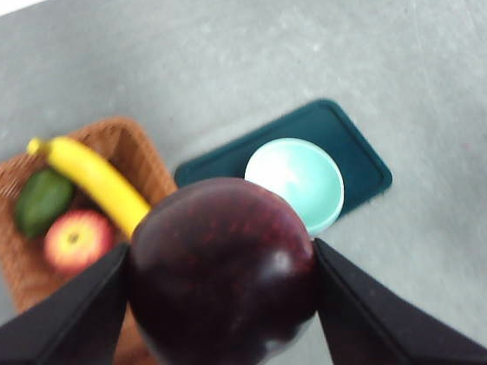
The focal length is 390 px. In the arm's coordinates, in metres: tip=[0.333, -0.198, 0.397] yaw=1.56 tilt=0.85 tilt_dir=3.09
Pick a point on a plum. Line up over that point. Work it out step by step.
Plum: at (222, 270)
Going straight down, the gripper lands at: (226, 252)
Gap right in the picture ≈ -0.002 m
Gap up in the picture ≈ -0.011 m
Picture right, in the arm's axes = (cos(yaw), sin(yaw)) = (cos(1.56), sin(1.56)) = (0.011, 1.000)
Picture up, in the arm's axes = (-sin(yaw), cos(yaw)) = (-1.000, 0.011)
Move = gap right × picture right + gap up × picture up = -0.002 × (0.011, 1.000) + (-0.011) × (-1.000, 0.011) = (0.011, -0.002) m
Target = tip + move = (0.333, -0.198) + (0.011, -0.002) = (0.344, -0.200) m
Length of the move = √(0.011² + (-0.002)²) = 0.011 m
Lined up before the move (within 0.02 m)? 0.011 < 0.02, so yes
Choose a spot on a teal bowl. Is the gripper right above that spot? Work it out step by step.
Teal bowl: at (295, 179)
Going straight down, the gripper lands at: (226, 252)
Gap right in the picture ≈ 0.111 m
Gap up in the picture ≈ 0.193 m
Picture right, in the arm's axes = (cos(yaw), sin(yaw)) = (cos(1.56), sin(1.56)) = (0.011, 1.000)
Picture up, in the arm's axes = (-sin(yaw), cos(yaw)) = (-1.000, 0.011)
Move = gap right × picture right + gap up × picture up = 0.111 × (0.011, 1.000) + 0.193 × (-1.000, 0.011) = (-0.192, 0.113) m
Target = tip + move = (0.333, -0.198) + (-0.192, 0.113) = (0.141, -0.085) m
Length of the move = √((-0.192)² + 0.113²) = 0.223 m
Lined up (within 0.02 m)? 0.223 ≥ 0.02, so no
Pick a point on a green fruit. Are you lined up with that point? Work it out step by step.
Green fruit: at (42, 200)
Going straight down, the gripper lands at: (226, 252)
Gap right in the picture ≈ -0.188 m
Gap up in the picture ≈ 0.135 m
Picture right, in the arm's axes = (cos(yaw), sin(yaw)) = (cos(1.56), sin(1.56)) = (0.011, 1.000)
Picture up, in the arm's axes = (-sin(yaw), cos(yaw)) = (-1.000, 0.011)
Move = gap right × picture right + gap up × picture up = -0.188 × (0.011, 1.000) + 0.135 × (-1.000, 0.011) = (-0.137, -0.187) m
Target = tip + move = (0.333, -0.198) + (-0.137, -0.187) = (0.196, -0.385) m
Length of the move = √((-0.137)² + (-0.187)²) = 0.232 m
Lined up (within 0.02 m)? 0.232 ≥ 0.02, so no
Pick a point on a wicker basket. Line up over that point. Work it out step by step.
Wicker basket: at (20, 261)
Going straight down, the gripper lands at: (226, 252)
Gap right in the picture ≈ -0.204 m
Gap up in the picture ≈ 0.072 m (measured parallel to the ground, though from here the point appears below the landing spot)
Picture right, in the arm's axes = (cos(yaw), sin(yaw)) = (cos(1.56), sin(1.56)) = (0.011, 1.000)
Picture up, in the arm's axes = (-sin(yaw), cos(yaw)) = (-1.000, 0.011)
Move = gap right × picture right + gap up × picture up = -0.204 × (0.011, 1.000) + 0.072 × (-1.000, 0.011) = (-0.074, -0.203) m
Target = tip + move = (0.333, -0.198) + (-0.074, -0.203) = (0.259, -0.401) m
Length of the move = √((-0.074)² + (-0.203)²) = 0.216 m
Lined up before the move (within 0.02 m)? 0.216 ≥ 0.02, so no
